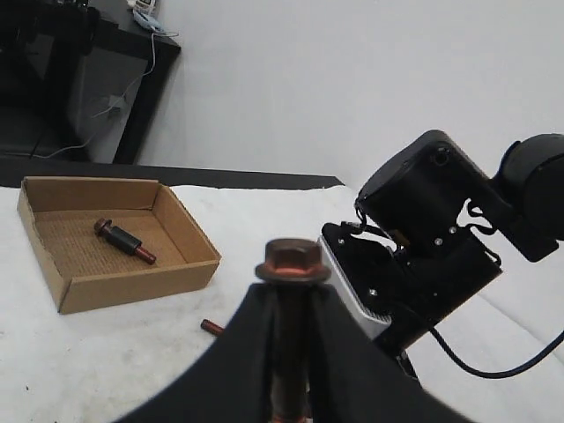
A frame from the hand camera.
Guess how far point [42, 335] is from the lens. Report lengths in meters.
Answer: Point [42, 335] sits about 0.348 meters away.
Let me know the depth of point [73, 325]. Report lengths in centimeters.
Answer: 36.7 centimeters from the camera.
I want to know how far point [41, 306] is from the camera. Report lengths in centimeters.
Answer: Maybe 37.0 centimeters.
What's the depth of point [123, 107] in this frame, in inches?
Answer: It's about 60.7 inches away.
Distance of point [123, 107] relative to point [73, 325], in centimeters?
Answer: Close to 130.2 centimeters.
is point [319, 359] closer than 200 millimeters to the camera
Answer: Yes
